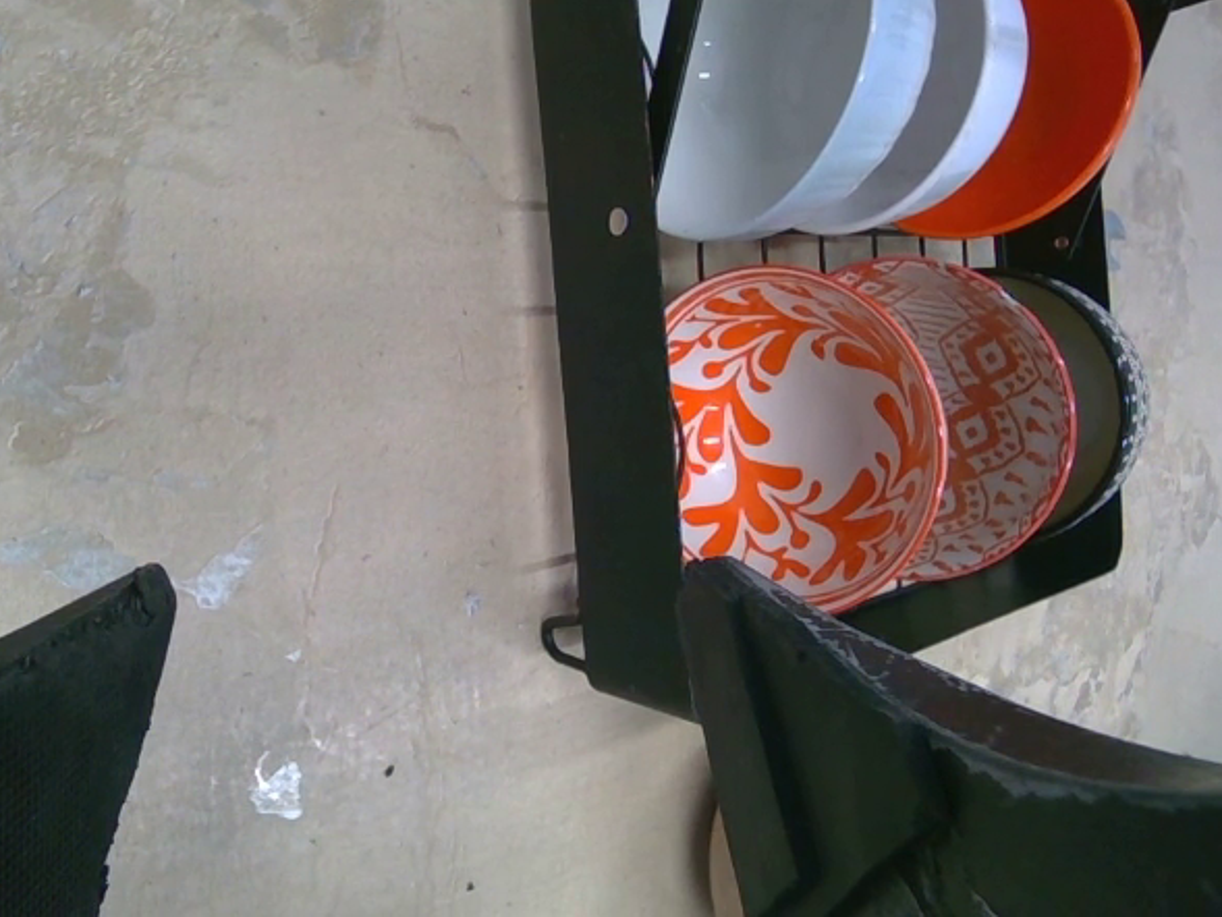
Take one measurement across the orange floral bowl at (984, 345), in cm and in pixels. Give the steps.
Physical size: about 10.3 cm
Opposite edges: (938, 262), (1004, 556)
Size in pixels = sqrt((1004 - 938)^2 + (556 - 262)^2) = 301 px
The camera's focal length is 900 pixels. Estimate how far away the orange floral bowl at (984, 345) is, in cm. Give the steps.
Depth = focal length * physical size / size in pixels = 900 * 10.3 / 301 = 30.8 cm
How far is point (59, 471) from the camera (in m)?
0.24
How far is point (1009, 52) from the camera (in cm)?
28.0
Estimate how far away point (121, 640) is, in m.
0.13
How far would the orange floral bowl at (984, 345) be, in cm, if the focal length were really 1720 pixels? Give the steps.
Depth = focal length * physical size / size in pixels = 1720 * 10.3 / 301 = 58.9 cm
